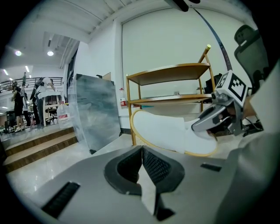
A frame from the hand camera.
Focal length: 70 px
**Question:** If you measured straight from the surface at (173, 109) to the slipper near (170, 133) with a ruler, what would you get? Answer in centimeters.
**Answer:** As the crow flies, the surface at (173, 109) to the slipper near (170, 133) is 58.2 cm.

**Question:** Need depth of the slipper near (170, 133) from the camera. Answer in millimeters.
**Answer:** The slipper near (170, 133) sits 160 mm from the camera.

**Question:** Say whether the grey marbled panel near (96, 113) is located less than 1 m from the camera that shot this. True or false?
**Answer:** true

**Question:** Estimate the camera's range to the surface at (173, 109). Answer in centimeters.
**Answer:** The surface at (173, 109) has a depth from the camera of 66.4 cm.

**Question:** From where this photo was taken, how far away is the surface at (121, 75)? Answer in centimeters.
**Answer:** The z-distance from the camera to the surface at (121, 75) is 101.8 cm.

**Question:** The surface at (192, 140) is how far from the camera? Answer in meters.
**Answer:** Measured from the camera, the surface at (192, 140) is 0.146 m away.

